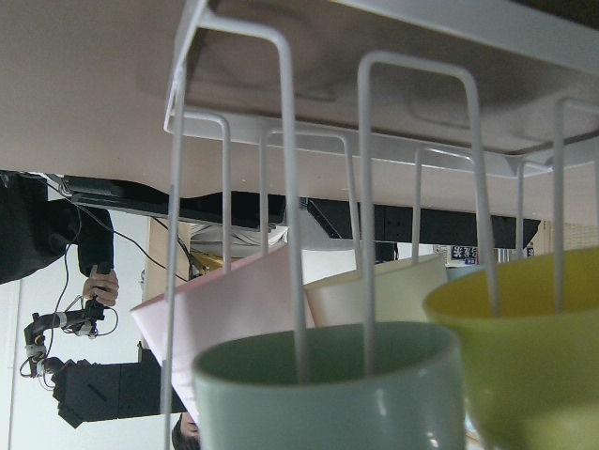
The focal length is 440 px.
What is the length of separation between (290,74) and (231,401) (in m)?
0.092

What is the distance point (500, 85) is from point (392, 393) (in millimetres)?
149

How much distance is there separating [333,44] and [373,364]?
0.369ft

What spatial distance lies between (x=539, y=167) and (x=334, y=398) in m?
0.248

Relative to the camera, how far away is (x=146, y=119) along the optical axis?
24.9 centimetres

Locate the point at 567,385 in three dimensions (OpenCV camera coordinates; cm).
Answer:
(7.2, 4.3, 11.6)

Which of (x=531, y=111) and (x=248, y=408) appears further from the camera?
(x=531, y=111)

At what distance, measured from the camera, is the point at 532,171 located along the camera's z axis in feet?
0.958

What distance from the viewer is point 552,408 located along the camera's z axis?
11.8 cm

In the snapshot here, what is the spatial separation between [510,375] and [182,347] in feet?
0.393

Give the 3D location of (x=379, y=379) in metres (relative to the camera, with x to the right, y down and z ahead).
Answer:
(0.019, 0.036, 0.101)

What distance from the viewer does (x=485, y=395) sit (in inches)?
5.17

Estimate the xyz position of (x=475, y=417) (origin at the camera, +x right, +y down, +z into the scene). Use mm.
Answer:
(56, 61, 138)

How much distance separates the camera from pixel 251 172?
38.5 cm

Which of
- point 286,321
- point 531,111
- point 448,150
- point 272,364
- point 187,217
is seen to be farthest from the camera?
point 187,217

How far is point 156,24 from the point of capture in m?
0.149

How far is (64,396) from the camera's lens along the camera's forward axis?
946 millimetres

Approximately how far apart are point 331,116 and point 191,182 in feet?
0.687

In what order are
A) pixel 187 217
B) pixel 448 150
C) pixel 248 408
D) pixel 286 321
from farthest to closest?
pixel 187 217 > pixel 448 150 > pixel 286 321 > pixel 248 408

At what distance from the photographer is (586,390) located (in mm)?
114

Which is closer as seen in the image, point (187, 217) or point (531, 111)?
point (531, 111)

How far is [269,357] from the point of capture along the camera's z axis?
164 millimetres
